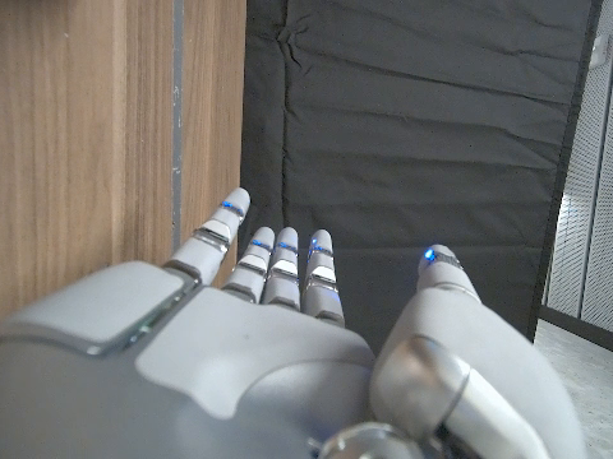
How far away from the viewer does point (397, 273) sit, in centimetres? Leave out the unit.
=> 69.8
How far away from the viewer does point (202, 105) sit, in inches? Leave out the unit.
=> 13.0
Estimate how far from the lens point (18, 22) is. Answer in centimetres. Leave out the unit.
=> 12.7
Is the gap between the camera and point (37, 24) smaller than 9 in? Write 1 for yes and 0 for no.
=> 1
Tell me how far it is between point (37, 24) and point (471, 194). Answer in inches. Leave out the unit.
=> 30.9
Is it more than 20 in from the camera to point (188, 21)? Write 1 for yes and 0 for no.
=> 0
